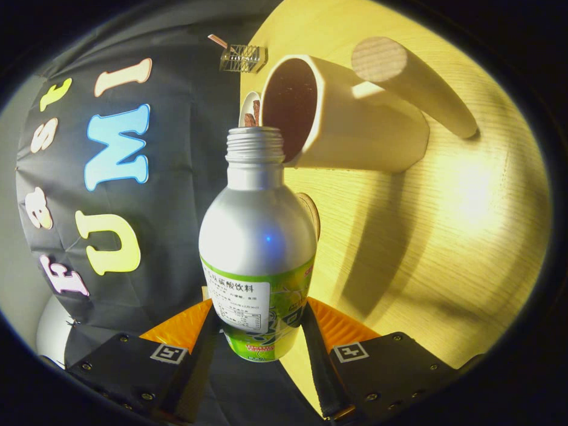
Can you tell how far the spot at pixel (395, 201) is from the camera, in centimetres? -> I'd estimate 18.8 centimetres.
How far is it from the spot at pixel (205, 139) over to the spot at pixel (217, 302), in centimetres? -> The distance is about 69.3 centimetres.
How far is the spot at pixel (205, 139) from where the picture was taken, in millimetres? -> 634 millimetres or so.
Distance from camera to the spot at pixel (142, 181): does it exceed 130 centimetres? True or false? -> false
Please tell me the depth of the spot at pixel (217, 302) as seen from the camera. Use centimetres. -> It's about 9.9 centimetres away.
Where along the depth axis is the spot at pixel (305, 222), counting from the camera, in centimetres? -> Its depth is about 9.5 centimetres.
